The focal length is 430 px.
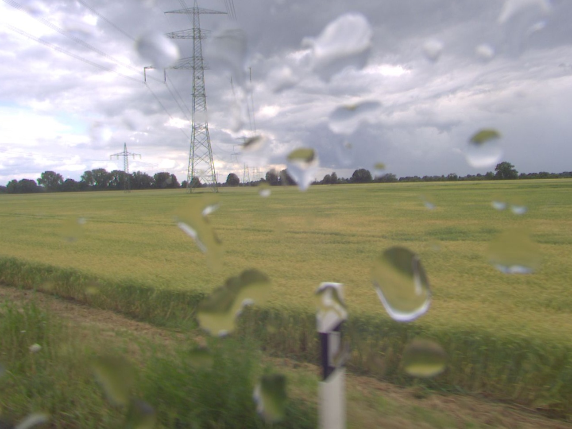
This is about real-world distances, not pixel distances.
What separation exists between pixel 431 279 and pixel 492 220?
61.8 ft

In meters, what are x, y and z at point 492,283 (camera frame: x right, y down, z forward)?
(4.59, 1.46, 9.47)

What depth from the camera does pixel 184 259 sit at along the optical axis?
535 inches

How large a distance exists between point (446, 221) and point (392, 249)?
532 inches

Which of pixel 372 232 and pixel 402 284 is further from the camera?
pixel 372 232

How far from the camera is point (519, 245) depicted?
49.1ft

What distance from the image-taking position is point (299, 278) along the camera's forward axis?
10214 mm

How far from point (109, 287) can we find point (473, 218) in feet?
77.4

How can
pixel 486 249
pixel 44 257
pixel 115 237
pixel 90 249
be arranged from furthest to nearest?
pixel 115 237, pixel 90 249, pixel 486 249, pixel 44 257

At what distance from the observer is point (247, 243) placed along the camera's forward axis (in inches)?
699

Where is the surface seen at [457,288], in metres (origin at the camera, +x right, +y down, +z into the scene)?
(3.56, 1.47, 8.86)

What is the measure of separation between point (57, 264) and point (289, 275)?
19.9 feet

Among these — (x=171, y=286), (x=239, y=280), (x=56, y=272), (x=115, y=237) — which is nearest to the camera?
(x=171, y=286)

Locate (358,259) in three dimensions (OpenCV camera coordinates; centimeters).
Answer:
(216, 128, 1286)

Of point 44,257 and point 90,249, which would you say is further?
point 90,249

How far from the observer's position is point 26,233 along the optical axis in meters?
24.1

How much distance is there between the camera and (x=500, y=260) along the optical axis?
12.2m

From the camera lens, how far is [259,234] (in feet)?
70.2

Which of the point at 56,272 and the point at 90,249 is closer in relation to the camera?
the point at 56,272

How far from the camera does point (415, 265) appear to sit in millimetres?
11444

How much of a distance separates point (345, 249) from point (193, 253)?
17.2 feet

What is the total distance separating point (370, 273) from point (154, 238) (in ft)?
40.0

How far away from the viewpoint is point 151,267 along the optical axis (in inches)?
481
